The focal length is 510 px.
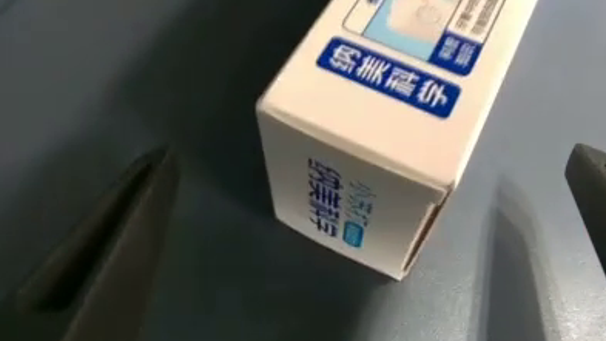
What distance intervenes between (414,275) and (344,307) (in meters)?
0.022

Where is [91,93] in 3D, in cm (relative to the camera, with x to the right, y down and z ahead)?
(-7.6, -2.8, 19.0)

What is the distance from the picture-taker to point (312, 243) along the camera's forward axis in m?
0.151

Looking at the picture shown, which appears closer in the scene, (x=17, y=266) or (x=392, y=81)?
(x=392, y=81)

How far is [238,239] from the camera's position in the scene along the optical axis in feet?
0.505

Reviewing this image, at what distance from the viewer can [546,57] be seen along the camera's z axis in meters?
0.178

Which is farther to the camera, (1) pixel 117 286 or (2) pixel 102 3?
(2) pixel 102 3

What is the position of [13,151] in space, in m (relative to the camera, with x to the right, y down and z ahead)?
(-0.098, -0.006, 0.180)

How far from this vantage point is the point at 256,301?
0.144 meters

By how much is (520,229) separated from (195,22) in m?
0.142

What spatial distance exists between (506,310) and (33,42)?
197 millimetres

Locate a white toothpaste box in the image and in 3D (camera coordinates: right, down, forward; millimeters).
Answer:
[424,65], at (25, -21, 102)

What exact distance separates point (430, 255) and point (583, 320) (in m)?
0.044

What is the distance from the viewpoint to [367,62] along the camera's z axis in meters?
0.103

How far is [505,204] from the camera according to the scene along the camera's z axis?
0.151 m

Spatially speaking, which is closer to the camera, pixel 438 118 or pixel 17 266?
pixel 438 118

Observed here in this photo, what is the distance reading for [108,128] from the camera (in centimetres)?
18.1

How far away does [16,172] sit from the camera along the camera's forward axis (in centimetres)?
17.6
